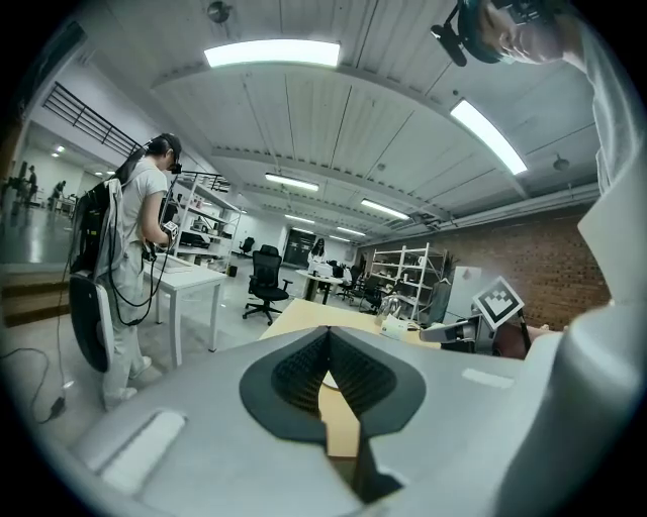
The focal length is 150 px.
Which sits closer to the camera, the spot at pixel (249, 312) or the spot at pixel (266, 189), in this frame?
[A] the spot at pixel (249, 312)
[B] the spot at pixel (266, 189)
A

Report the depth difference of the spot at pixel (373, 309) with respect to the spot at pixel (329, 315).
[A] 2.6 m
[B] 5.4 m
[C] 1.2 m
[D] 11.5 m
A

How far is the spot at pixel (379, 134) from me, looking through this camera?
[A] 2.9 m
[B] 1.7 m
B

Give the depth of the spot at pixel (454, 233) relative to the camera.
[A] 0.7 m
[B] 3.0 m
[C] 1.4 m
B

